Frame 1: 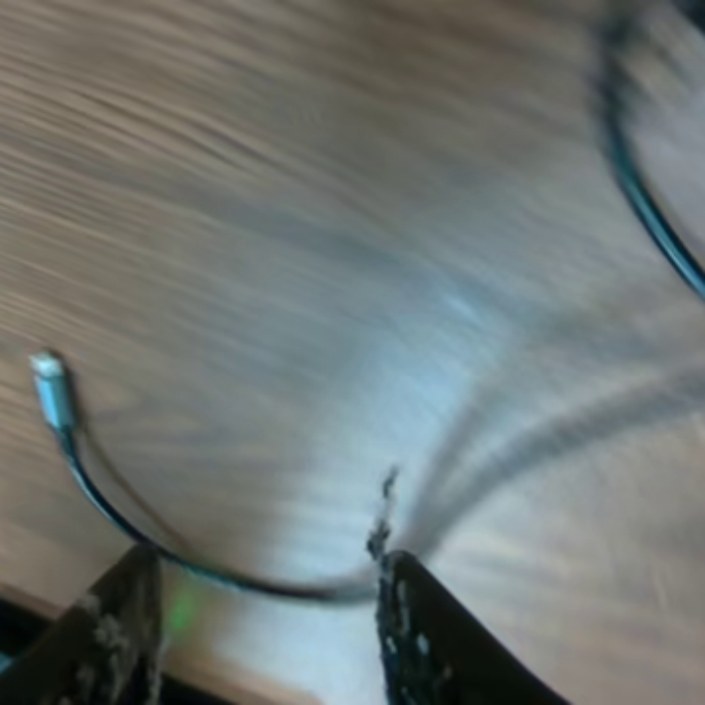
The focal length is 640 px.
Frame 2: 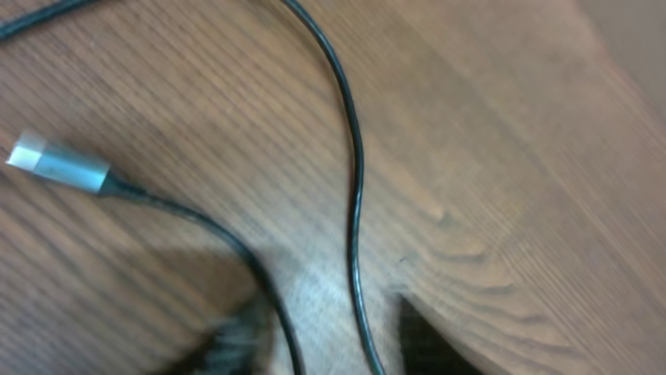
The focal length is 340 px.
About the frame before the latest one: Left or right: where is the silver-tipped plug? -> Left.
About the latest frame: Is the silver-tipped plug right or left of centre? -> Left.
